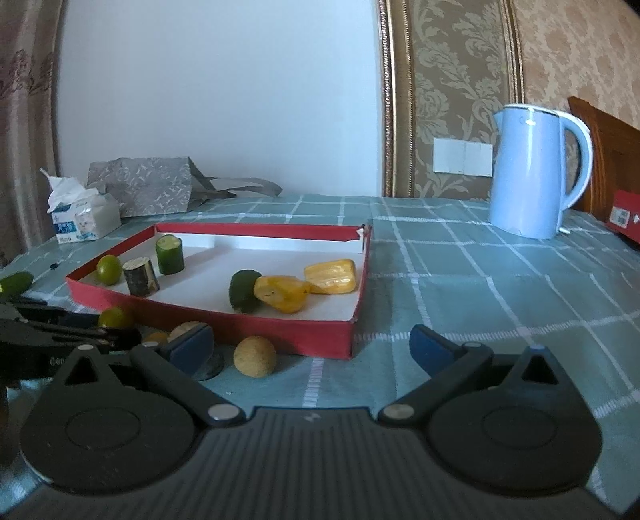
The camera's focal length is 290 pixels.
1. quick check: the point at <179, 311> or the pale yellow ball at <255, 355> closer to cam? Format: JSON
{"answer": "pale yellow ball at <255, 355>"}
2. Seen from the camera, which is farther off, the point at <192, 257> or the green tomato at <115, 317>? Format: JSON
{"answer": "point at <192, 257>"}
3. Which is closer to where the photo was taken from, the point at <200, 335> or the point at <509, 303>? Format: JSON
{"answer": "point at <200, 335>"}
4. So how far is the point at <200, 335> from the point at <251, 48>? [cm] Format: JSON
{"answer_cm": 87.4}
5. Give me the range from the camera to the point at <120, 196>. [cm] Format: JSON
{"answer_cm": 55.4}
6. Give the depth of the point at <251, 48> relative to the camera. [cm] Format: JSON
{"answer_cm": 70.5}
